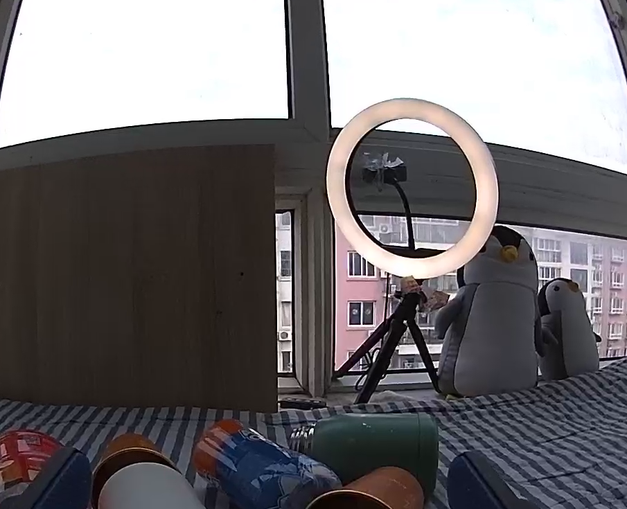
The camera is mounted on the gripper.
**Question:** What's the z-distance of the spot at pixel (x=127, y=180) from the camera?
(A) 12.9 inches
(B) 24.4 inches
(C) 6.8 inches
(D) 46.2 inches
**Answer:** B

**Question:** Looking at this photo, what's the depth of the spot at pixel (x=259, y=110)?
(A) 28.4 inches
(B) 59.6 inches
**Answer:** A

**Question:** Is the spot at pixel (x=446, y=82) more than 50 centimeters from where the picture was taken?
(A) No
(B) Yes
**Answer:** B

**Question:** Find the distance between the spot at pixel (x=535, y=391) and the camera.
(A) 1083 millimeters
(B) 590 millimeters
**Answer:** B

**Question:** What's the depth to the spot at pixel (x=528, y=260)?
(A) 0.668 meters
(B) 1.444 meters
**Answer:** A

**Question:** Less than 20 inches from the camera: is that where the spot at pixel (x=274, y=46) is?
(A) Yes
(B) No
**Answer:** B

